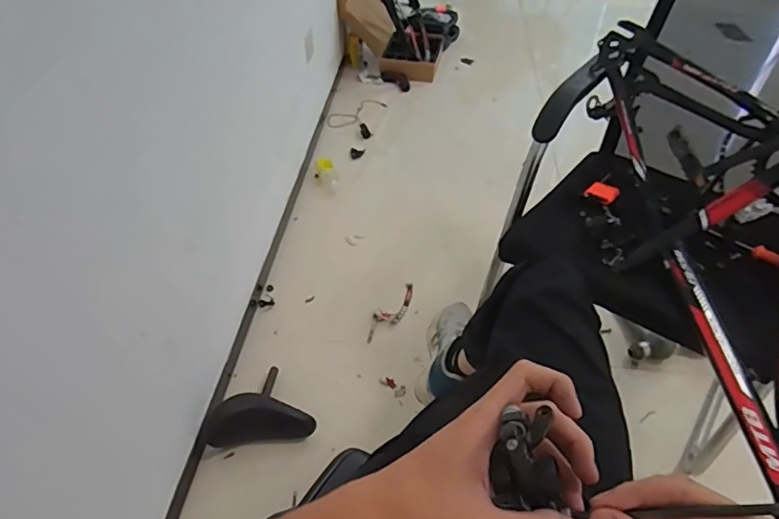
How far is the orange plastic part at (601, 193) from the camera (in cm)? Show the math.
Endpoints: (588, 186), (616, 199)
Physical size ~ 5.9 cm
Apparent size = sqrt((616 - 588)**2 + (199 - 186)**2) = 31 px
Focal length ~ 520 px
Distance = focal length * physical size / apparent size = 520 * 5.9 / 31 = 99.0 cm
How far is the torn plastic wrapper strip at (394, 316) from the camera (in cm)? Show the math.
Endpoints: (411, 283), (366, 342)
Physical size ~ 20.4 cm
Apparent size = sqrt((411 - 366)**2 + (342 - 283)**2) = 74 px
Distance = focal length * physical size / apparent size = 520 * 20.4 / 74 = 143.4 cm
